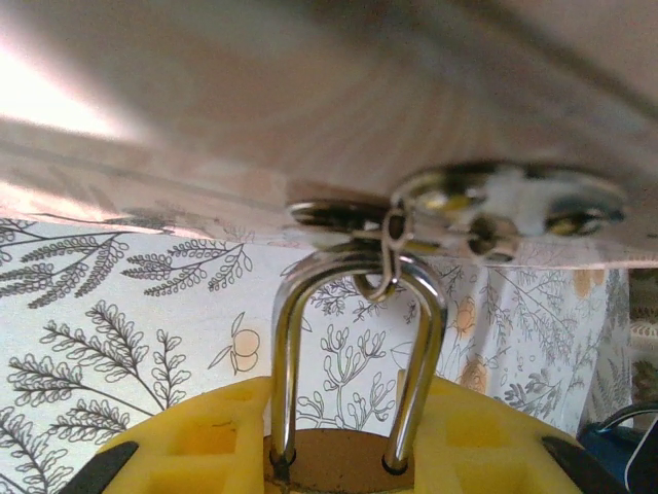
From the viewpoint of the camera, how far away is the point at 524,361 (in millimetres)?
258

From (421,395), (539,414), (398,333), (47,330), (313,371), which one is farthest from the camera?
(539,414)

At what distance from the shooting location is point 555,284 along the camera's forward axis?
291mm

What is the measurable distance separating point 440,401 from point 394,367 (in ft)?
0.336

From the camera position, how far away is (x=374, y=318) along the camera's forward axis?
0.168 meters

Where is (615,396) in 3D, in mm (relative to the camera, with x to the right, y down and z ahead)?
(271, 143, 380)

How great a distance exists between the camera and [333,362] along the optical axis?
153 mm

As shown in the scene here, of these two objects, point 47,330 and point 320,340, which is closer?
point 47,330

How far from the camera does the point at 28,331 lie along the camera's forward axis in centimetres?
9.3

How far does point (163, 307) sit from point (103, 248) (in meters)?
0.023

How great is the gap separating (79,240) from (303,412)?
9.2 cm

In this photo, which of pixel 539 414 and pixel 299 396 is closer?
pixel 299 396

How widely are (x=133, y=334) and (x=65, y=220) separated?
34mm

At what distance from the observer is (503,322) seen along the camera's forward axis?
239 millimetres

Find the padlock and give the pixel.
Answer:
[334,468]

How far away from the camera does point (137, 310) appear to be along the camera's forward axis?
0.356ft

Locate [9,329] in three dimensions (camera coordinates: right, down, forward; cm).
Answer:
(-7.4, 1.9, 9.1)

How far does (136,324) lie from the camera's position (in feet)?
0.356
